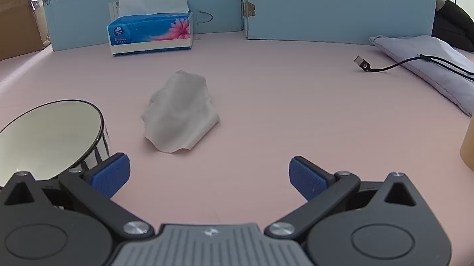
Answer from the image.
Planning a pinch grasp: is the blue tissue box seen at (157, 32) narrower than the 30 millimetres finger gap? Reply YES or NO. NO.
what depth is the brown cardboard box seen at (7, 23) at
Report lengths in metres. 0.482 metres.
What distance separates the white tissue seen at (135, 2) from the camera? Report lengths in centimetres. 43.6 centimetres.
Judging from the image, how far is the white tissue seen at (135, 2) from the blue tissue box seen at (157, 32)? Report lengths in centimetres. 9.1 centimetres.
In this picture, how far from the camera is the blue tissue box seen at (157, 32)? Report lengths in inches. 16.1 inches.
